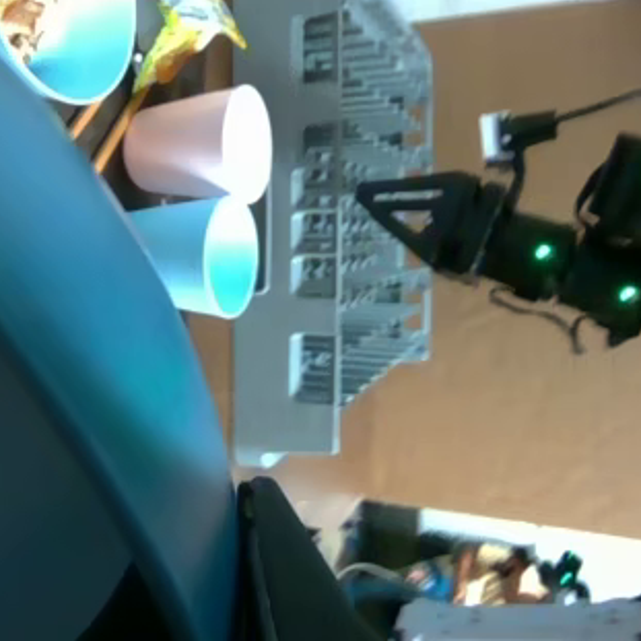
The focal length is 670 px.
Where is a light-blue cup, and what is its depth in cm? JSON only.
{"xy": [196, 235], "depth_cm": 40.5}
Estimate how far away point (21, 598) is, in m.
0.119
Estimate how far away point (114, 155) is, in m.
0.452
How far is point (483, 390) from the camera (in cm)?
107.8
